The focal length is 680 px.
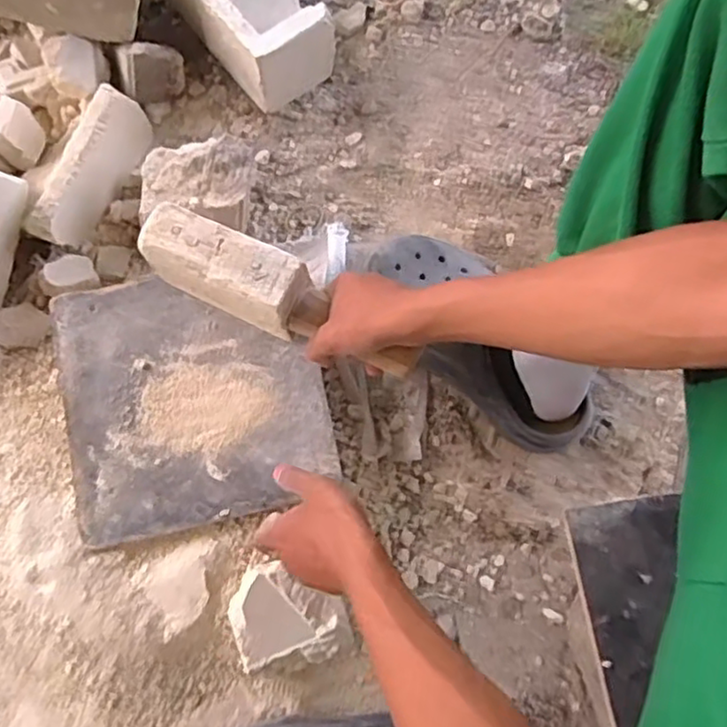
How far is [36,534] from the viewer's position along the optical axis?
60.2cm

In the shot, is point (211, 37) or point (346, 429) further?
point (211, 37)

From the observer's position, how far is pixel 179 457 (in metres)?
0.621

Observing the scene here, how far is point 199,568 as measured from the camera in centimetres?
60.5

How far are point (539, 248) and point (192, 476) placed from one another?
423 mm

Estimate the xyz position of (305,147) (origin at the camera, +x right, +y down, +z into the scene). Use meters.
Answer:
(-0.066, -0.246, 0.773)

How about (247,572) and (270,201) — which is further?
(270,201)

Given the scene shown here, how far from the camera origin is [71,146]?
0.687 metres

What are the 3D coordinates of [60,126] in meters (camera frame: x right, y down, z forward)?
(-0.340, -0.266, 0.763)

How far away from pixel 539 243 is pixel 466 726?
0.512 meters

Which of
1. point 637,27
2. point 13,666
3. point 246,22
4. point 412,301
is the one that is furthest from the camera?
point 637,27

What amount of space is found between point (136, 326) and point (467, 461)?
0.349m

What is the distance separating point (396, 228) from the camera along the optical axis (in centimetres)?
74.4

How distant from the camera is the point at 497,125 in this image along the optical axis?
769 mm

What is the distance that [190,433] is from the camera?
24.63 inches

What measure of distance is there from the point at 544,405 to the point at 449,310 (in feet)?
0.695

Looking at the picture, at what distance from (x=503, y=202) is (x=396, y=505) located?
0.343 meters

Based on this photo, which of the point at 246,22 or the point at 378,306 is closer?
the point at 378,306

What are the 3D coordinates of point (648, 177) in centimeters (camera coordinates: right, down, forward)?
(17.6, -11.5, 41.9)

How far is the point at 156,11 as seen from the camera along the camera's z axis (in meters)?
0.828

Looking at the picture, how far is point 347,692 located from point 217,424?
0.274m

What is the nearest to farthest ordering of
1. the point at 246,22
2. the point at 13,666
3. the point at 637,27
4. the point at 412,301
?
the point at 412,301
the point at 13,666
the point at 246,22
the point at 637,27

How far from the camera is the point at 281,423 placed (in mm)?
625
